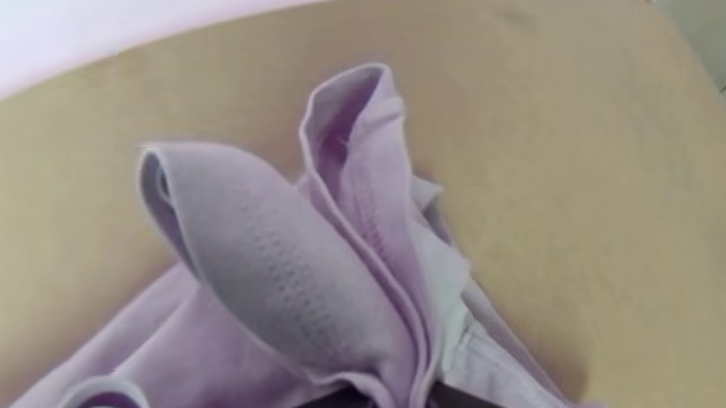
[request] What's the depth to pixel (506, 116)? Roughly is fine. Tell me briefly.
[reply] The camera sees pixel (506, 116) at a depth of 0.32 meters.
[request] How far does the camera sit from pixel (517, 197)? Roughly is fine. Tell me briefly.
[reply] Pixel (517, 197) is at a depth of 0.29 meters.
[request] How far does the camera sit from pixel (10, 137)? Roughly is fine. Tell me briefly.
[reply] Looking through the camera, pixel (10, 137) is about 0.21 meters away.
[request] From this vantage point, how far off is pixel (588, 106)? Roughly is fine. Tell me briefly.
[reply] In camera coordinates, pixel (588, 106) has a depth of 0.36 meters.
